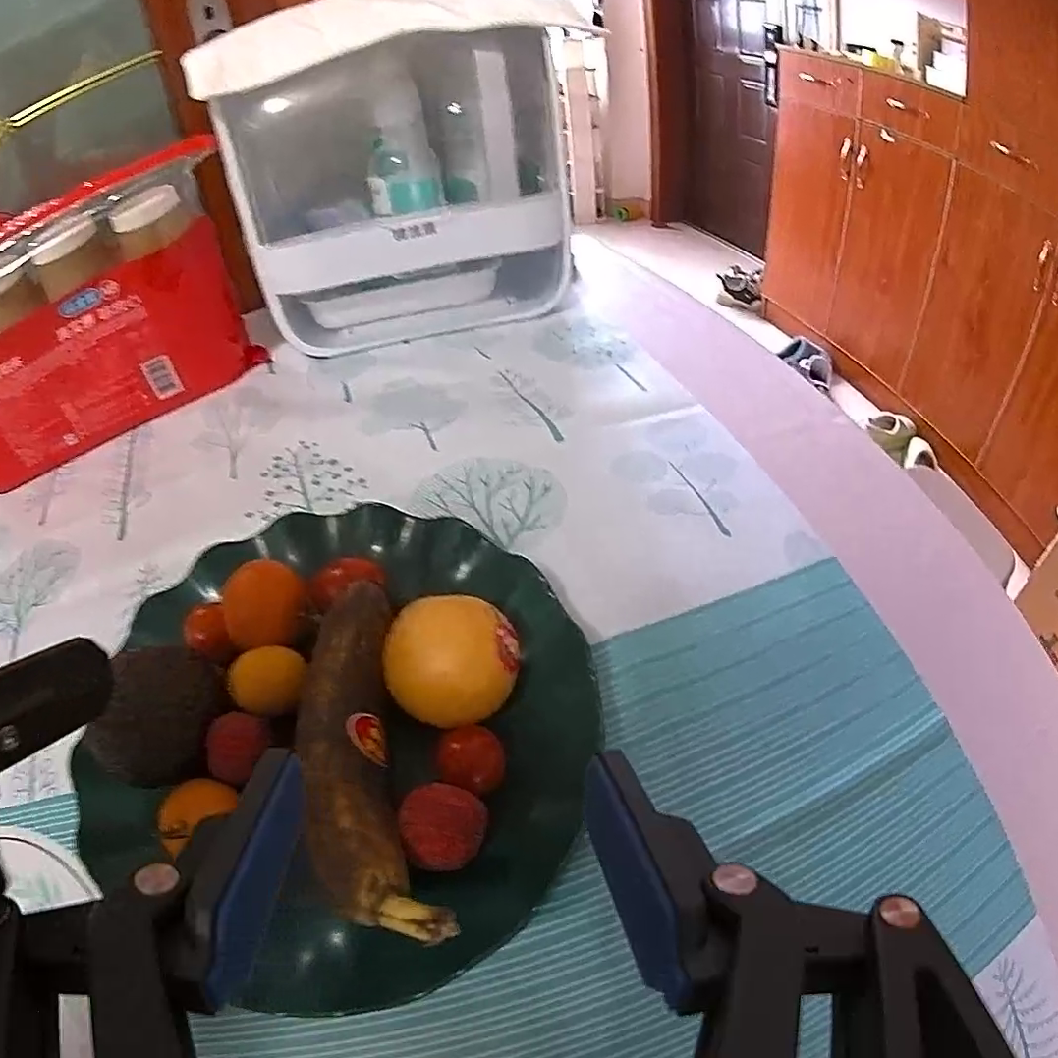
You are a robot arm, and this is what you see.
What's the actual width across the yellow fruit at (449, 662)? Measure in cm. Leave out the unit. 5.3
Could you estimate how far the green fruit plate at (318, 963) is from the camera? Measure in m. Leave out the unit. 0.187
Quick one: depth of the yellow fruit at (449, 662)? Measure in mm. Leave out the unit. 224
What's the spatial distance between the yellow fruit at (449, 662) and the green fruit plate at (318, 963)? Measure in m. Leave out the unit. 0.124
